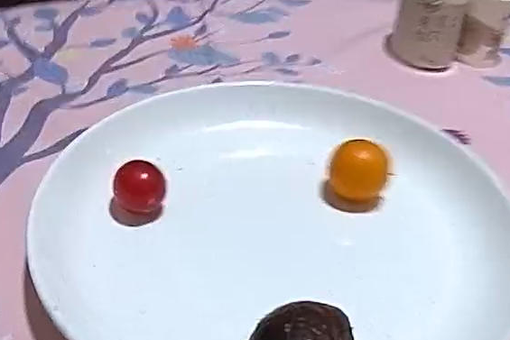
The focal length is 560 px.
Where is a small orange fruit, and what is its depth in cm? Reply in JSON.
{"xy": [360, 164], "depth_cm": 30.5}
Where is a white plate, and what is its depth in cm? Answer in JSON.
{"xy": [431, 274], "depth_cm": 29.0}
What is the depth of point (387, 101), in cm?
45.1
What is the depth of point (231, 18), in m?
0.532
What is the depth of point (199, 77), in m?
0.440
